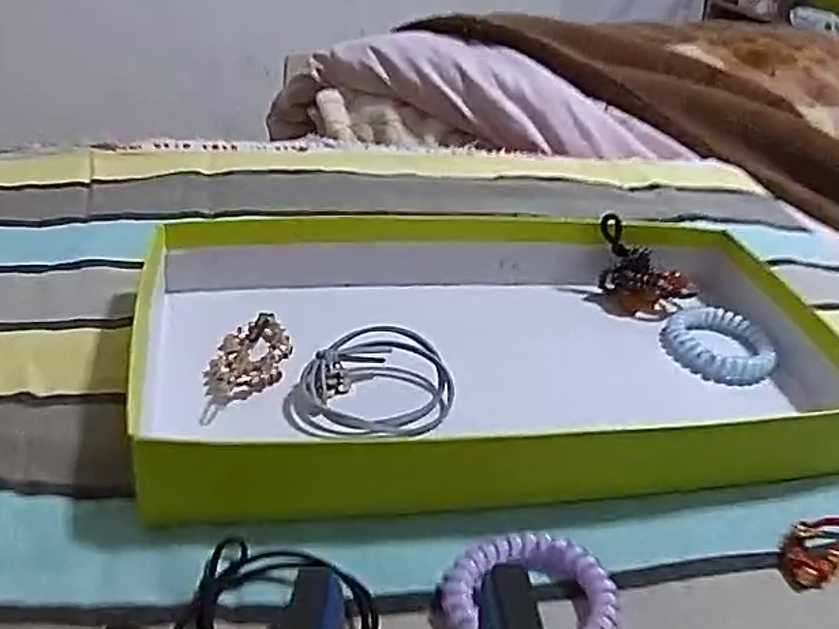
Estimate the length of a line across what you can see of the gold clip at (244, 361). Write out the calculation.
Actual size ≈ 3.9 cm
Edges: (203, 386), (289, 336)
Apparent size = √((289 - 203)² + (386 - 336)²) = 99 px
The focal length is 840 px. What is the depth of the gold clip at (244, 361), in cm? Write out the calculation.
Distance = focal length · actual size / apparent size = 840 · 3.9 / 99 = 33.1 cm
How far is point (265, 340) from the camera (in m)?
0.328
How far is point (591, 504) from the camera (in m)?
0.276
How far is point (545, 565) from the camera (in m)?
0.250
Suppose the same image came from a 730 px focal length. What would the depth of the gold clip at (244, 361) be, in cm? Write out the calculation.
Distance = focal length · actual size / apparent size = 730 · 3.9 / 99 = 28.8 cm
